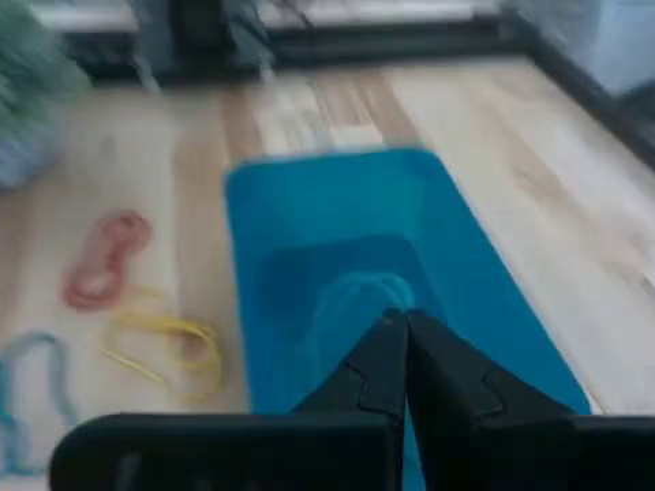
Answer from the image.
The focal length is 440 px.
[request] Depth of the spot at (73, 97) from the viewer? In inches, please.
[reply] The spot at (73, 97) lies at roughly 12.3 inches from the camera.
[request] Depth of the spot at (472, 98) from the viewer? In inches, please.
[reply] The spot at (472, 98) lies at roughly 17.4 inches from the camera.
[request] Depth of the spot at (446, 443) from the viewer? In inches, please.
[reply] The spot at (446, 443) lies at roughly 2.7 inches from the camera.
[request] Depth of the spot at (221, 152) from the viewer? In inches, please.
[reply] The spot at (221, 152) lies at roughly 14.5 inches from the camera.
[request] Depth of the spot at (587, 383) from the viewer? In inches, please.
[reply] The spot at (587, 383) lies at roughly 9.5 inches from the camera.
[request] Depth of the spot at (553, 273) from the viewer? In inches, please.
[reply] The spot at (553, 273) lies at roughly 11.5 inches from the camera.
